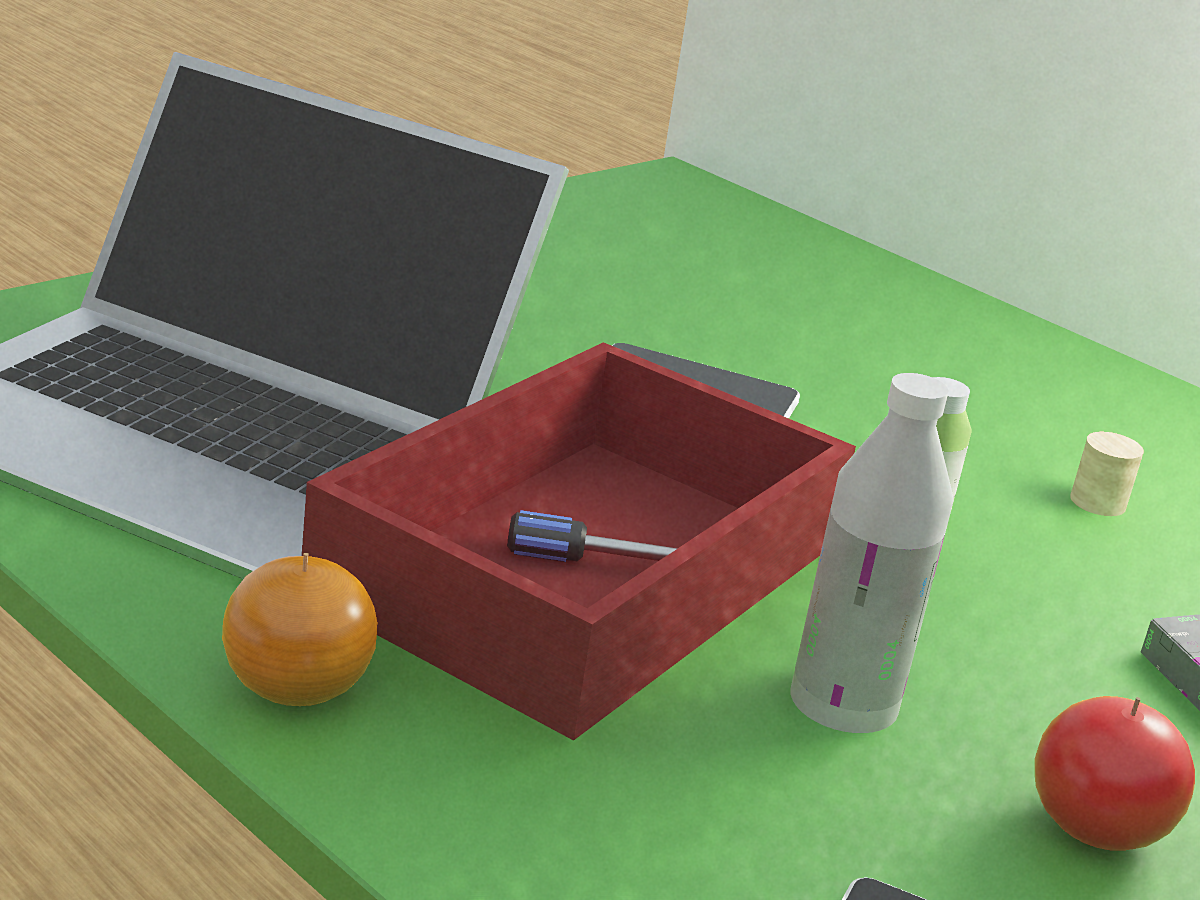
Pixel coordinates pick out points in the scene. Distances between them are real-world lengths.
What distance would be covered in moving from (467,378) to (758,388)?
10.18 inches

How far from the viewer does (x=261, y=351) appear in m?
1.306

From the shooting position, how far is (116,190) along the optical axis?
4.093 metres

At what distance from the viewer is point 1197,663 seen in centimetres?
110.2

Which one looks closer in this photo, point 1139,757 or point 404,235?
point 1139,757

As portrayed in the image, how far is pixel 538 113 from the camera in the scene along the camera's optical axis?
5020mm

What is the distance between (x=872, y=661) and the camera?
3.312 ft

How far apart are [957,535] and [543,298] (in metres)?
0.436

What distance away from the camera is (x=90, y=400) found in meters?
1.229

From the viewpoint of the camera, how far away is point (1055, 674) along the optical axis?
111.5cm

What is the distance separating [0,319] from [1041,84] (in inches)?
34.66

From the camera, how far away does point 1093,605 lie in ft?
3.923

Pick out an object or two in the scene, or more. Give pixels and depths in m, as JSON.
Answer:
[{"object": "bottle", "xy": [876, 566], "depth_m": 0.982}, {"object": "cylinder", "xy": [1106, 473], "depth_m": 1.297}]

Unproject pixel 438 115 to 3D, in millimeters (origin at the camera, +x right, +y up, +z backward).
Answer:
(-429, 889, -4884)

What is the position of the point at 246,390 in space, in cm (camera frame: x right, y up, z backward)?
(-24.5, 4.1, -127.5)

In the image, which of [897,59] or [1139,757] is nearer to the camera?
[1139,757]

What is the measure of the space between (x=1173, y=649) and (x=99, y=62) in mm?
4283

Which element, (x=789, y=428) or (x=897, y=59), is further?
(x=897, y=59)
